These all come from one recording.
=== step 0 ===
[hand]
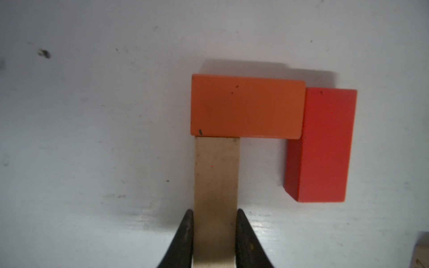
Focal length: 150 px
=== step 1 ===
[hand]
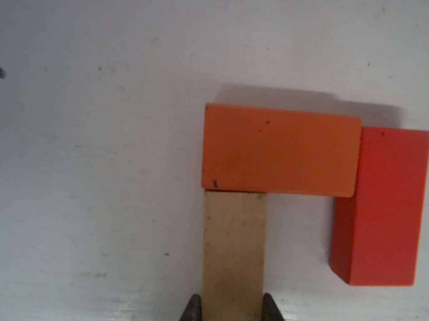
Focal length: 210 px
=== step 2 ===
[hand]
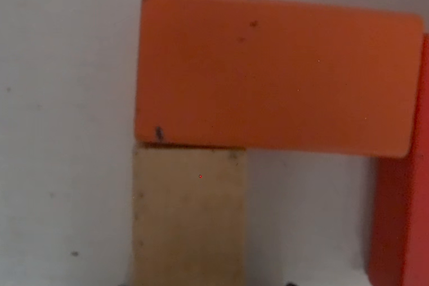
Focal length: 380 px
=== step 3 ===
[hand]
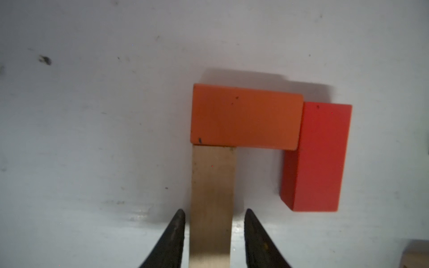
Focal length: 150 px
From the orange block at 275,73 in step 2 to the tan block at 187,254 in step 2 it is 0.041 meters.
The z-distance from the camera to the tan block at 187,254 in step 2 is 0.082 meters.
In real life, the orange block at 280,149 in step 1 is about 0.059 meters long.
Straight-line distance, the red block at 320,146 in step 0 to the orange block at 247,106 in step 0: 0.046 meters.
